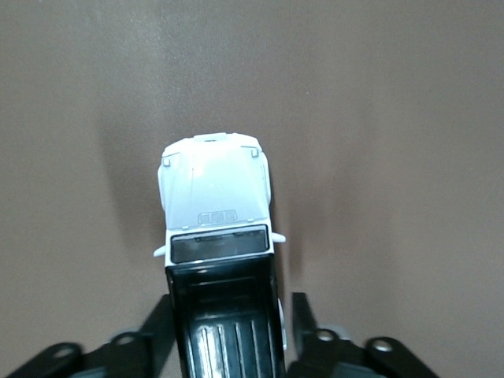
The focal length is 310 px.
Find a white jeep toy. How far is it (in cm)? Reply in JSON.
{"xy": [216, 228], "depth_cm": 13.1}
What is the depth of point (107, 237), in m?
0.165
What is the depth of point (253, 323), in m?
0.124
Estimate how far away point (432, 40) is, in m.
0.166
